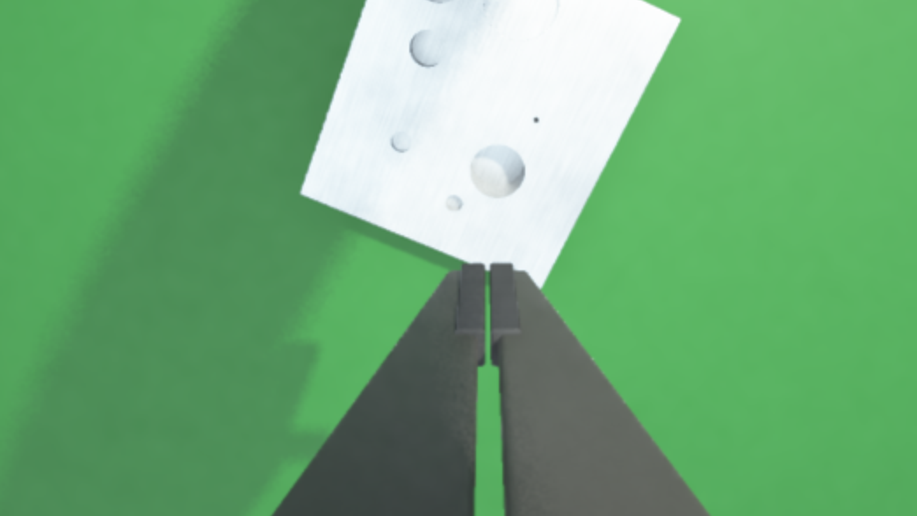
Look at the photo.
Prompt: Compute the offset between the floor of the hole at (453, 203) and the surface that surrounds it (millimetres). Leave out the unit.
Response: 9

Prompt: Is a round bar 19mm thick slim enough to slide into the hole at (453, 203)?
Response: no

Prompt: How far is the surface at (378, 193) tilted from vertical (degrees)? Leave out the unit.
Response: 90

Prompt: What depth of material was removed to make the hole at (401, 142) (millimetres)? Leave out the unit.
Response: 6

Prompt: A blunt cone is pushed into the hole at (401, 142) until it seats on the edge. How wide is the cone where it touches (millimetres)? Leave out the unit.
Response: 13

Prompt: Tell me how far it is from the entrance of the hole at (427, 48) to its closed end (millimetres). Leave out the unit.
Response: 13

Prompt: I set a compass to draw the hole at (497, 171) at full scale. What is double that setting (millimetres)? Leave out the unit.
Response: 35

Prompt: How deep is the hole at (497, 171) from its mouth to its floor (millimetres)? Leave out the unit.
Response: 29

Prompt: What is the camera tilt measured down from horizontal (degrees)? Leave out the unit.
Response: 66

